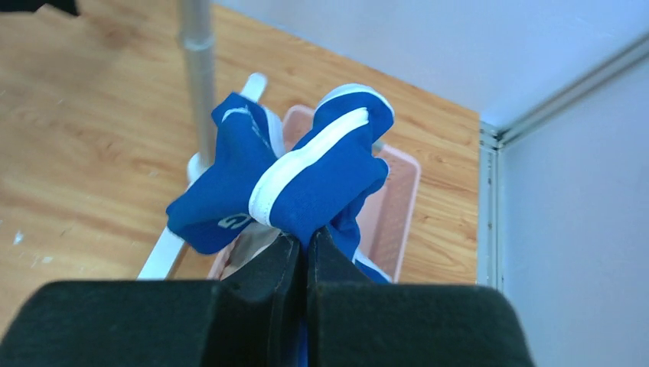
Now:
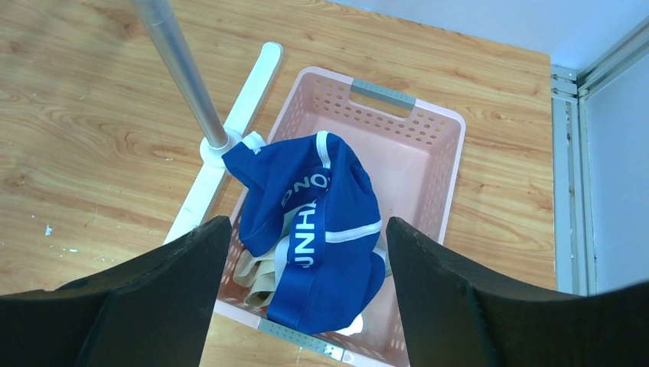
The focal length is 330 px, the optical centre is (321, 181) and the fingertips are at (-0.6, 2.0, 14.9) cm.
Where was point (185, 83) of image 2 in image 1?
[200, 111]
